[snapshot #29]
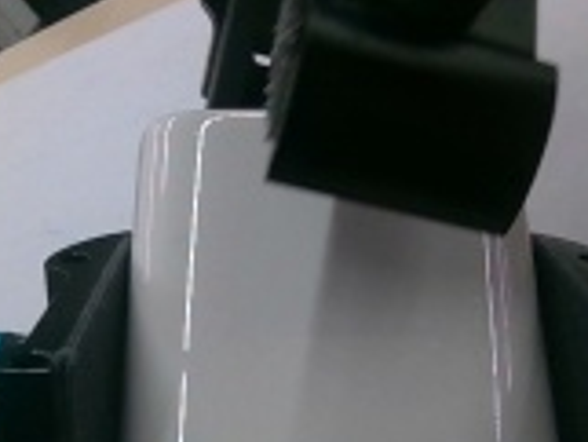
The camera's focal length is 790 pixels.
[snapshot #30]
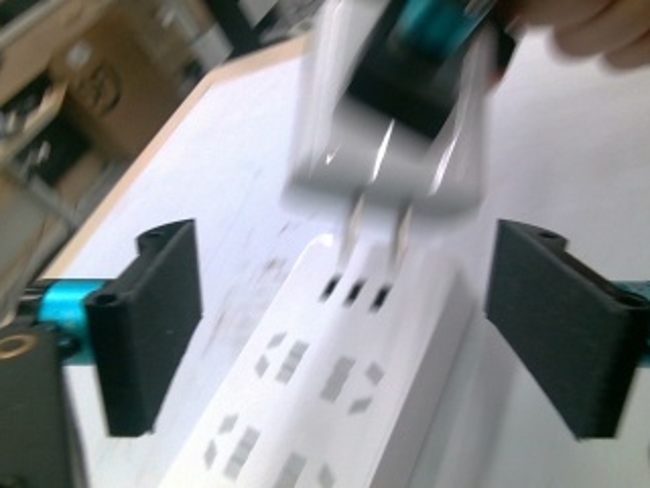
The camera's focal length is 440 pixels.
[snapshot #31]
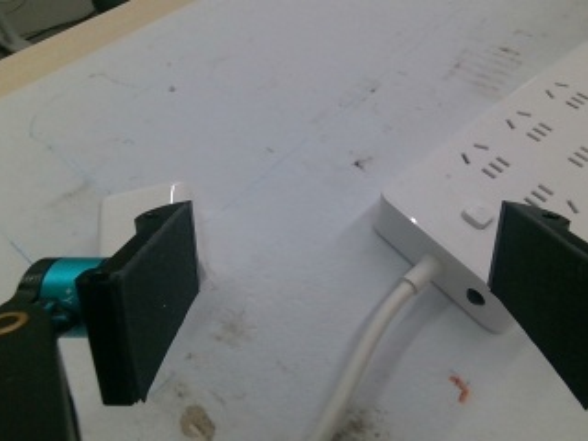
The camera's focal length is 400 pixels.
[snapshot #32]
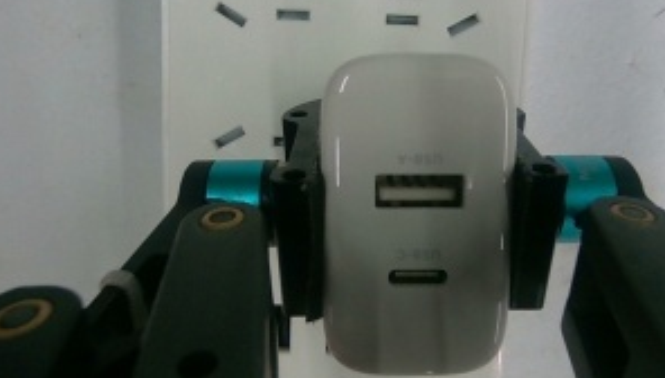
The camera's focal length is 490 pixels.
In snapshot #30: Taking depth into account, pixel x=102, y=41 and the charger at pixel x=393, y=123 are 105.1 inches apart.
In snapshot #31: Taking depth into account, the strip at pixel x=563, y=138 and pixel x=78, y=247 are 10.7 inches apart.
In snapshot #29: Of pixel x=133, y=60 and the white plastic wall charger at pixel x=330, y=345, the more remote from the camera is pixel x=133, y=60.
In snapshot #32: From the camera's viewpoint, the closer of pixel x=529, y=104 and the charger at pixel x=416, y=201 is the charger at pixel x=416, y=201.
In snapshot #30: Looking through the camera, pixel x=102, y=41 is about 89.7 inches away.
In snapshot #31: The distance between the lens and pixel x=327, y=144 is 10.2 inches.
